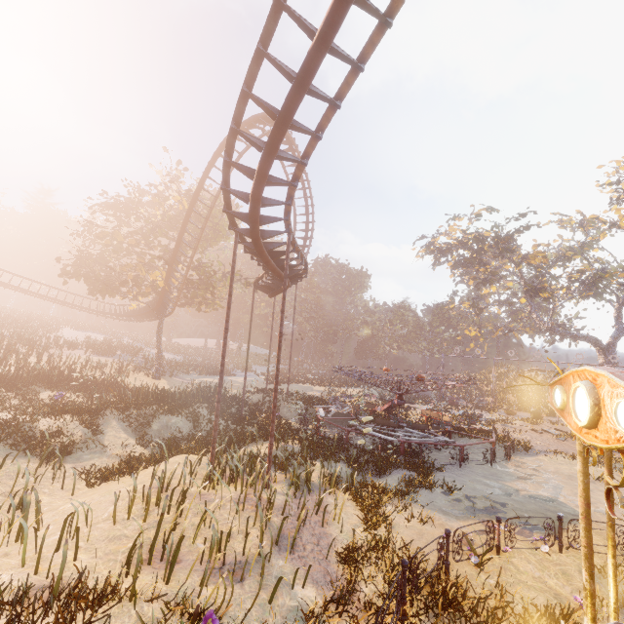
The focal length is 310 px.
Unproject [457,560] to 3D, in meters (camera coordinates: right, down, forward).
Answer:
(3.69, 6.28, 7.89)

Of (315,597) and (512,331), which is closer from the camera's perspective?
(315,597)

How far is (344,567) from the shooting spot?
309 inches

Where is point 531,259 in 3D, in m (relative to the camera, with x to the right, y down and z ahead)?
(27.79, -6.59, 39.44)

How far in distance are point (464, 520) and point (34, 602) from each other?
11167 millimetres

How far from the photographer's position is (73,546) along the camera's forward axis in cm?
674

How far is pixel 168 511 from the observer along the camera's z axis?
27.3ft

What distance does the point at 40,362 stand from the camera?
74.3ft

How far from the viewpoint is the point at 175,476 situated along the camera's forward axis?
1109cm

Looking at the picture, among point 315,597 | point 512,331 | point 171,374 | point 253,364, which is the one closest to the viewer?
point 315,597

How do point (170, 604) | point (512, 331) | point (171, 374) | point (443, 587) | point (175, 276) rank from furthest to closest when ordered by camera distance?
point (512, 331)
point (171, 374)
point (175, 276)
point (443, 587)
point (170, 604)

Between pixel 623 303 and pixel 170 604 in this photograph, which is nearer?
pixel 170 604

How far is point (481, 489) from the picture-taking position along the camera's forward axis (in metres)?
13.0

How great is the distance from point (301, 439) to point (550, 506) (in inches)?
469

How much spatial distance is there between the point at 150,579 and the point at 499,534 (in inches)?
342

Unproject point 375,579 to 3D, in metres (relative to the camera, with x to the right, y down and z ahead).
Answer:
(1.51, 6.33, 7.38)

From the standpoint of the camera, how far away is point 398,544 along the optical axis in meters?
8.74

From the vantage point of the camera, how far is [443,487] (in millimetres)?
12727

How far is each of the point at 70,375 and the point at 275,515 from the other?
19.6 metres

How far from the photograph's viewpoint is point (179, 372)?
35875 millimetres

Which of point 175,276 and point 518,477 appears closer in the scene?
point 518,477

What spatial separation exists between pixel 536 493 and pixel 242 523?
1222 centimetres

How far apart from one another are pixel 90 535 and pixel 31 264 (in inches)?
3772
